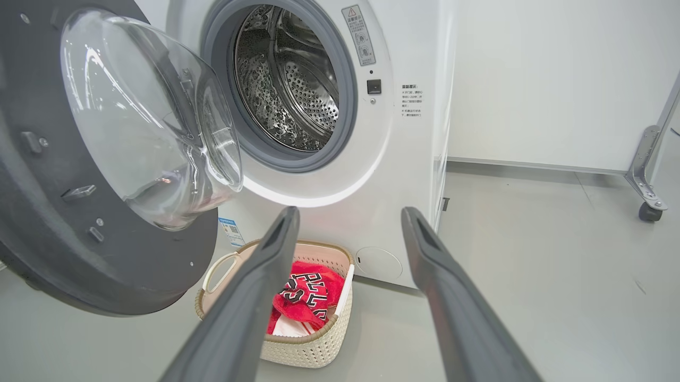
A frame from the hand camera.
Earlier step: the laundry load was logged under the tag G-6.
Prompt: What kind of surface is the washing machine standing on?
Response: It is standing on a smooth, light grey floor.

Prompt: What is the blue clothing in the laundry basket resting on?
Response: The clothing in the basket is red, not blue, and it is resting inside the basket on the floor.

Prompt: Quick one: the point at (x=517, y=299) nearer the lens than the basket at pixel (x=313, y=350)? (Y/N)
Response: N

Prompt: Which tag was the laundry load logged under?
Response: Tag G-6

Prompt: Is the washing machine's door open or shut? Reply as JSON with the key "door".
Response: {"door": "open"}

